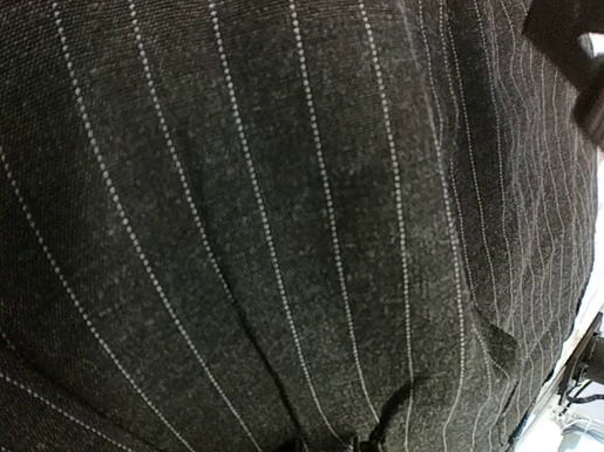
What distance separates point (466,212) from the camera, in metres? ~0.112 m
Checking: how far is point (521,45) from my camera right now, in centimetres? ~12.3 cm
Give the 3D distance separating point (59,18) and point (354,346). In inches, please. ~3.2 in
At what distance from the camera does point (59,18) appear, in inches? ~1.6 in
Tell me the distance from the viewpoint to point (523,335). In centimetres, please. ~16.4 cm
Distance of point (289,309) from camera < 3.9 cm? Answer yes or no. no
